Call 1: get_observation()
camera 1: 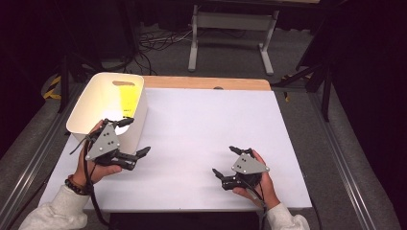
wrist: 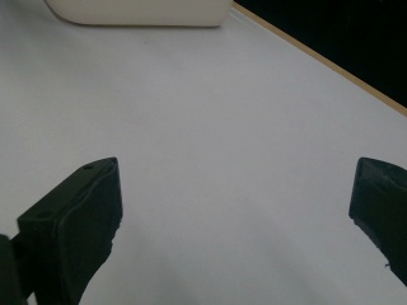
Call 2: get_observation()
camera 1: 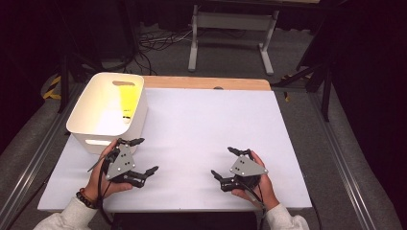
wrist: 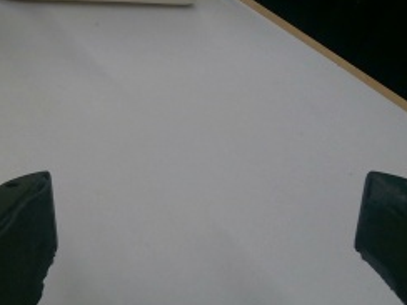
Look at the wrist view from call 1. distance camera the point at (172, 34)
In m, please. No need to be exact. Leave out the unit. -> 0.36
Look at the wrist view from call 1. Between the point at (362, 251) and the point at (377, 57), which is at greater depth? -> point at (377, 57)
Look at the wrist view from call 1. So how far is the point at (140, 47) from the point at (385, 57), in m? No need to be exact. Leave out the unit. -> 1.55
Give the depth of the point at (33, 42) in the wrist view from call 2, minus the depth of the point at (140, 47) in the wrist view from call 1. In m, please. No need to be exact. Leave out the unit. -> -0.05
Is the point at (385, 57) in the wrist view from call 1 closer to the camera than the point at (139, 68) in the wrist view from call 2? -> No.
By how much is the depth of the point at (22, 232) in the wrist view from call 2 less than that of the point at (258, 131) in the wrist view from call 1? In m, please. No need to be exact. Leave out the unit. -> 0.18
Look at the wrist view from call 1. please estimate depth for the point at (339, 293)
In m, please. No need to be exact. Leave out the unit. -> 0.16
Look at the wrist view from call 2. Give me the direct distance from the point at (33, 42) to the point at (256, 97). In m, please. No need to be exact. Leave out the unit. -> 0.18
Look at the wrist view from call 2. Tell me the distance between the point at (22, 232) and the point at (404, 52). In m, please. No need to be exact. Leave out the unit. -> 1.74
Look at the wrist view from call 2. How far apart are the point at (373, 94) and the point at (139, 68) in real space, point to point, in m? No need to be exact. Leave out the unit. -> 0.27
